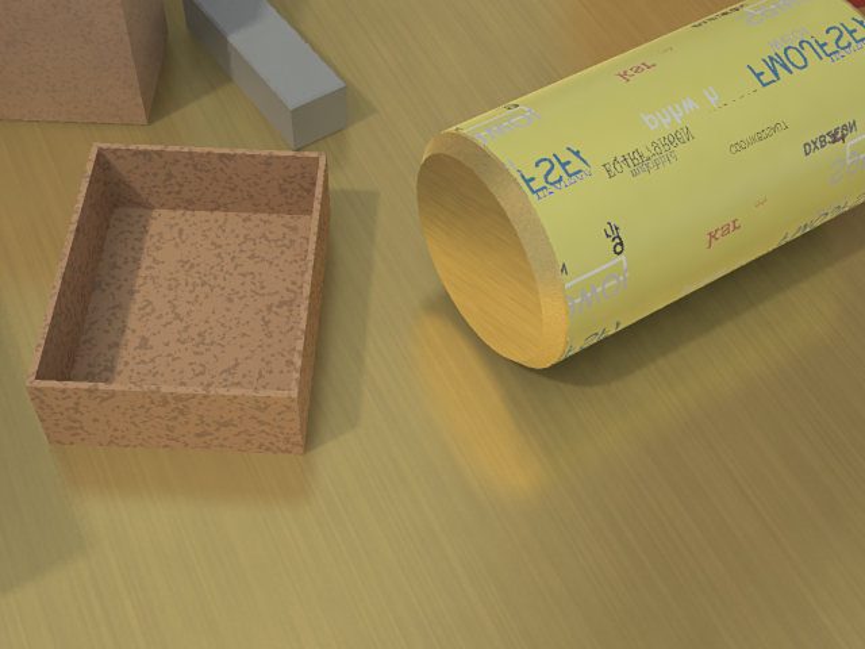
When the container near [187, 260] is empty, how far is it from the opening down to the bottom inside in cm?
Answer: roughly 2.5 cm
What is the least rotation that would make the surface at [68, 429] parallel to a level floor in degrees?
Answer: roughly 90°
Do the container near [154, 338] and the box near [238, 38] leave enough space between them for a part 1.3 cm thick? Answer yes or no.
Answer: yes
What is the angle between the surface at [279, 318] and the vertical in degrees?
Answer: roughly 90°
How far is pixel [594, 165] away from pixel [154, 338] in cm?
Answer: roughly 12.9 cm
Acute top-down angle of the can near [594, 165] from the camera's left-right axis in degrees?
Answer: roughly 32°
